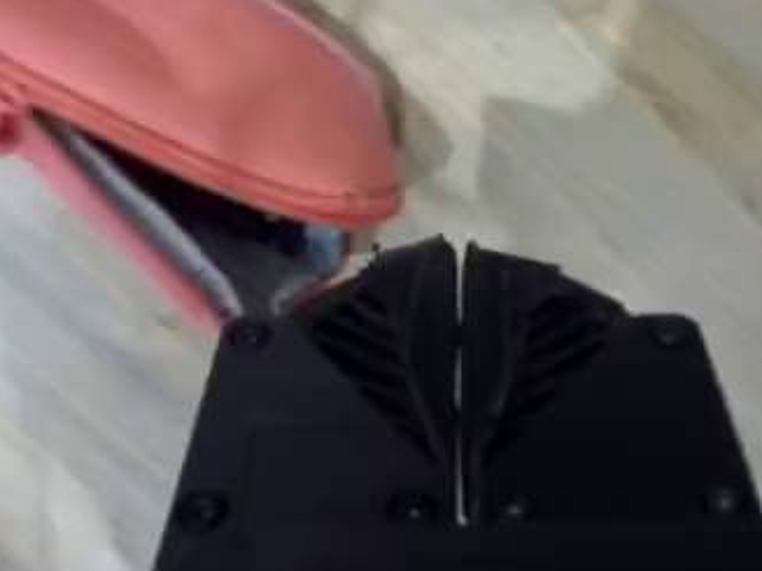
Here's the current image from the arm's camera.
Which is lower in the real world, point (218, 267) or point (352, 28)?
point (352, 28)
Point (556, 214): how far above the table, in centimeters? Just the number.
0.0
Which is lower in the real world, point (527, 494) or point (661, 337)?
point (661, 337)
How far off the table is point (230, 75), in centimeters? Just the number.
6.4
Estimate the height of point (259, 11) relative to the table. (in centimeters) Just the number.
3.6
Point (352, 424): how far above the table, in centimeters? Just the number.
19.8
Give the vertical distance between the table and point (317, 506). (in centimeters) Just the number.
21.2
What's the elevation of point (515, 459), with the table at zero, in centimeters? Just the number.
19.9
